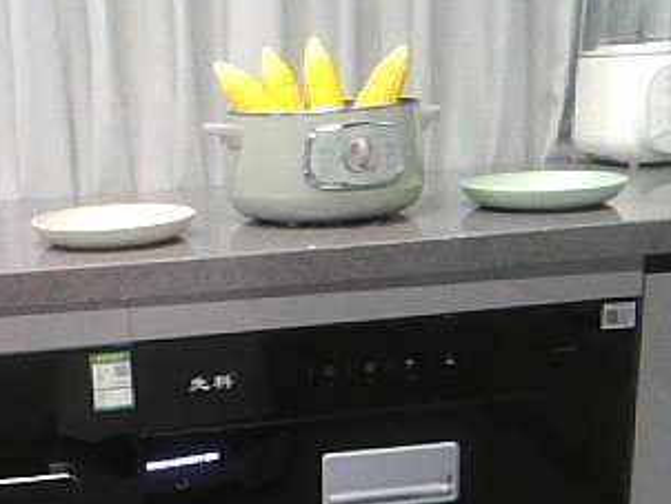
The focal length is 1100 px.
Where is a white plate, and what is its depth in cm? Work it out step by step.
Position in the image: (103, 227)
Opposite edges: (39, 231), (192, 220)
Apparent size = √((192 − 39)² + (231 − 220)²) = 153 px
Real size ≈ 17.5 cm
Depth = focal length × real size / apparent size = 1100 × 17.5 / 153 = 125.8 cm
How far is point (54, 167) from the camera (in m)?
1.751
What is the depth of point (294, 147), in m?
1.268
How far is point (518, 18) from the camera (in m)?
1.756
